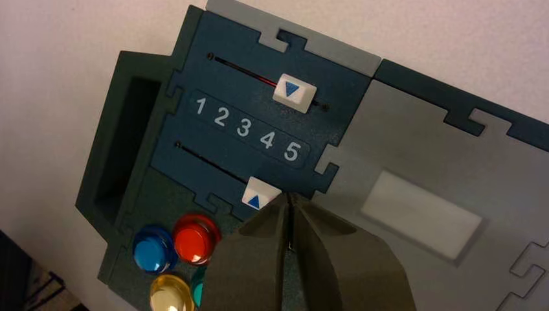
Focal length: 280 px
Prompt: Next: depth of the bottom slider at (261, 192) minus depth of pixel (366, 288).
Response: 0.082 m

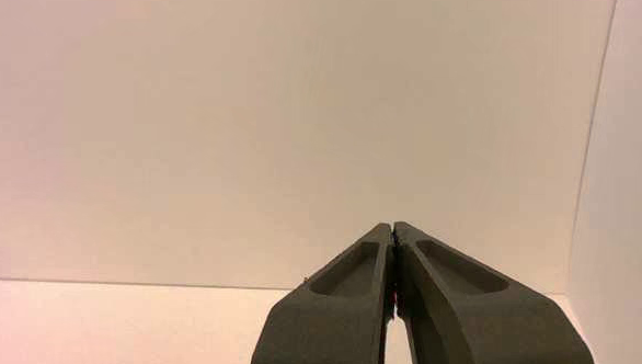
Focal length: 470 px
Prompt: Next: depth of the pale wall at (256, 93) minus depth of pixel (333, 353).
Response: 0.411 m

